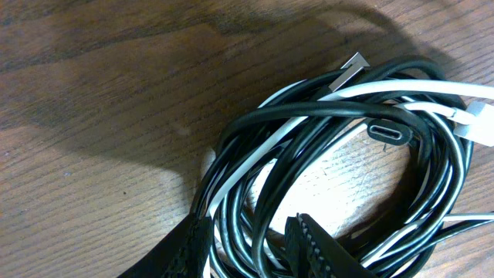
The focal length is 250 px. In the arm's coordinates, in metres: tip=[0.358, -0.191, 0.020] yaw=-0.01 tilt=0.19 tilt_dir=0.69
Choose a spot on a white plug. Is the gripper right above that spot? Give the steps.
White plug: at (477, 131)
Going straight down, the gripper lands at: (241, 205)
Offset right in the image ≈ 0.085 m
Offset up in the image ≈ 0.037 m
Image right, in the arm's axes = (cos(yaw), sin(yaw)) = (cos(-0.01), sin(-0.01)) = (1.000, -0.010)
Image up, in the arm's axes = (-sin(yaw), cos(yaw)) = (0.010, 1.000)
Move = offset right × image right + offset up × image up = 0.085 × (1.000, -0.010) + 0.037 × (0.010, 1.000) = (0.085, 0.036) m
New position = tip + move = (0.358, -0.191) + (0.085, 0.036) = (0.443, -0.155) m
Length of the move = √(0.085² + 0.036²) = 0.092 m
Lined up (within 0.02 m)? 0.092 ≥ 0.02, so no
